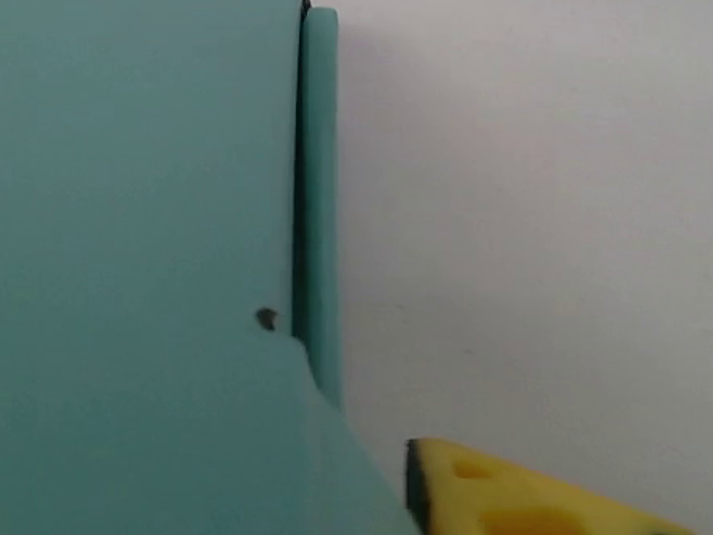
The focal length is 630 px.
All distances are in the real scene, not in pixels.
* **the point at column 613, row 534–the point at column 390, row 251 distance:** 9.1 centimeters
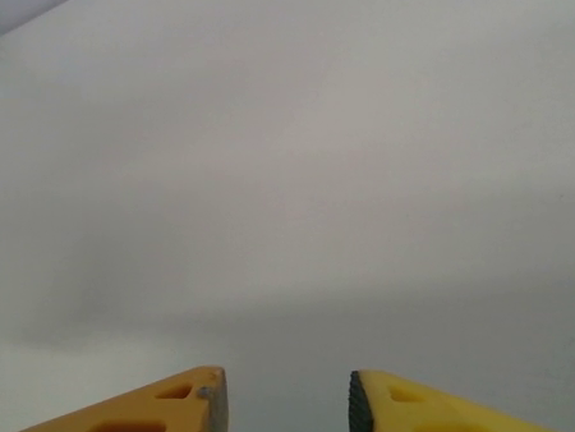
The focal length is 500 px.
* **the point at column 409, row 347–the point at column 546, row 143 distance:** 9.7 centimeters
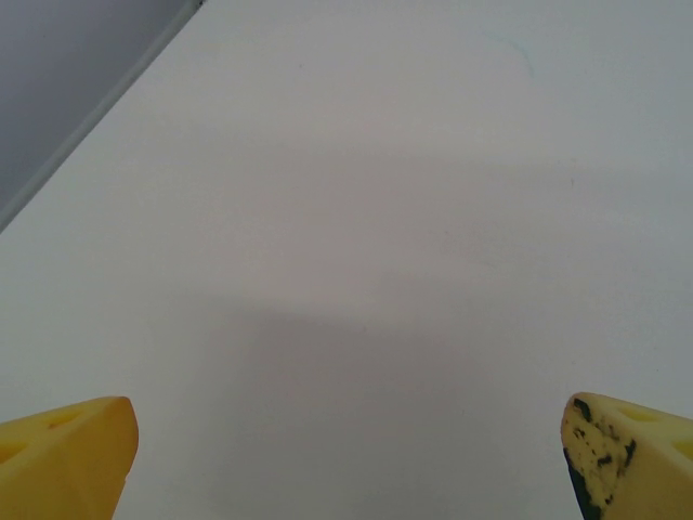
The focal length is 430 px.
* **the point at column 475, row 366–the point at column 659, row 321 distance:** 7.7 centimeters
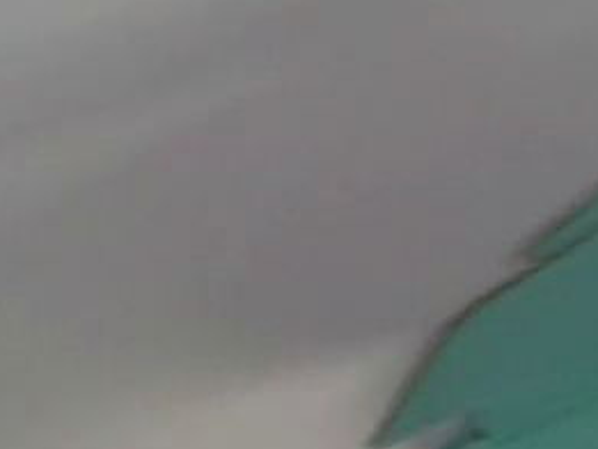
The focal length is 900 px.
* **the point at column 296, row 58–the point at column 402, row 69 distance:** 3.8 centimeters
